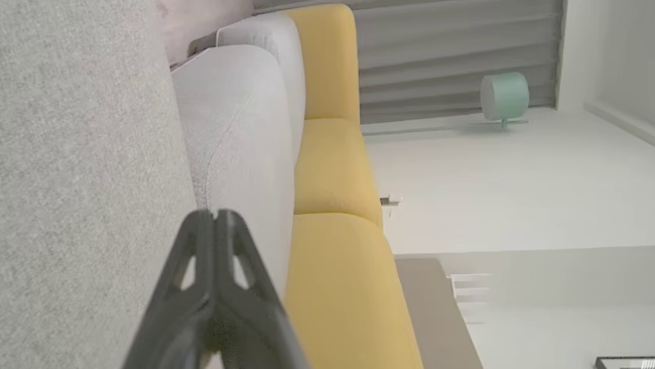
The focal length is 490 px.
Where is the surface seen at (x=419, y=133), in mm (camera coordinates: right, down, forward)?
(602, -350, 3601)

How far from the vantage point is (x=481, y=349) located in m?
2.011

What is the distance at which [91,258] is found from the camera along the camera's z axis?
0.200 meters

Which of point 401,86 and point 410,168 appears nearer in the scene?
point 410,168

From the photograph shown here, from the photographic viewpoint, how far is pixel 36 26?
0.565ft

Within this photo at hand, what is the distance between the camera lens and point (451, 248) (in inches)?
85.33

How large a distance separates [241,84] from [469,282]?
143.0 cm

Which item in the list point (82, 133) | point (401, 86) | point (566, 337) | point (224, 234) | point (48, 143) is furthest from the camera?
point (401, 86)

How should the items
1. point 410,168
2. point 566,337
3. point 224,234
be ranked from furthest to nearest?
point 410,168, point 566,337, point 224,234

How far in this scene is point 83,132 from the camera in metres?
0.201

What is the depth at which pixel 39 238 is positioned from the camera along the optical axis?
0.539 ft

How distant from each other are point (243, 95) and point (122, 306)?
2.592 ft

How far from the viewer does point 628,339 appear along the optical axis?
2.058m

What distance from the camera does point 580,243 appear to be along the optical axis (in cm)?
217.5

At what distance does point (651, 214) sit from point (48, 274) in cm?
263.4

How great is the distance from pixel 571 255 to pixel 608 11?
2.220 meters

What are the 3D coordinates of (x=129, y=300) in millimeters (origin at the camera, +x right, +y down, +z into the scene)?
(-100, 60, 237)

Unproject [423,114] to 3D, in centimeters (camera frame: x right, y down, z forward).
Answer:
(68.3, -52.2, 391.7)

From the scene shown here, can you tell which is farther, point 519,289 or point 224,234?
point 519,289

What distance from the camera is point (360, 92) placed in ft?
12.520

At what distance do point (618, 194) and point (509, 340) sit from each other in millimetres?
982

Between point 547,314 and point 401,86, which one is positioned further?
point 401,86

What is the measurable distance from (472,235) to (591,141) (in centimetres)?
143.6
